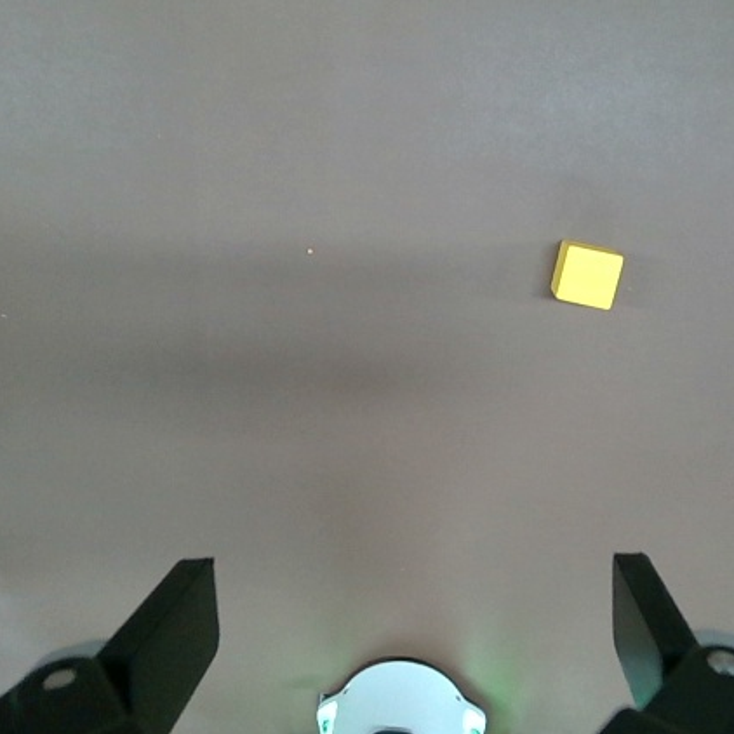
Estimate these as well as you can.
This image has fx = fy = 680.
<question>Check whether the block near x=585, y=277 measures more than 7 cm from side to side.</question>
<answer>No.</answer>
